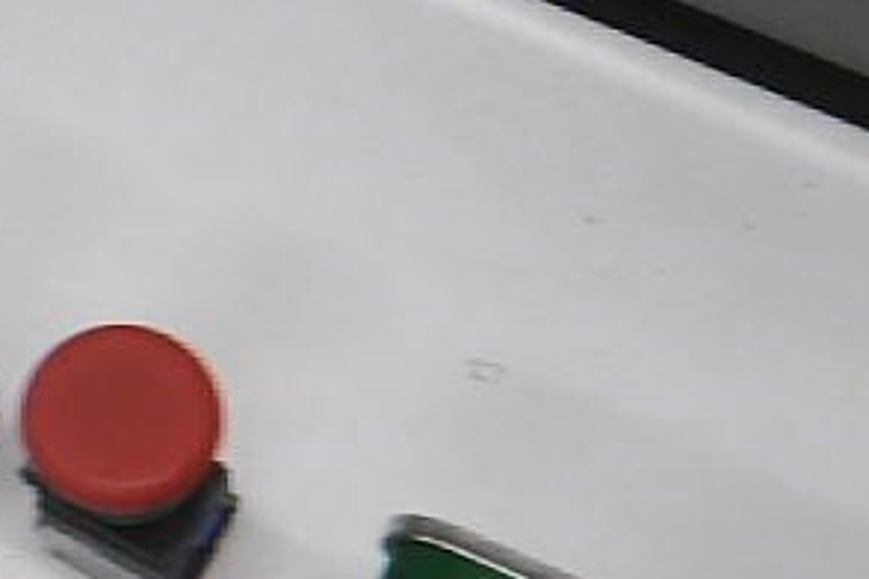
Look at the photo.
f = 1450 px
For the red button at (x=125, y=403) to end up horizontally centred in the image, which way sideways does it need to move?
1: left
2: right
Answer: 2
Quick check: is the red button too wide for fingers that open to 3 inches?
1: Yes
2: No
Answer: 2
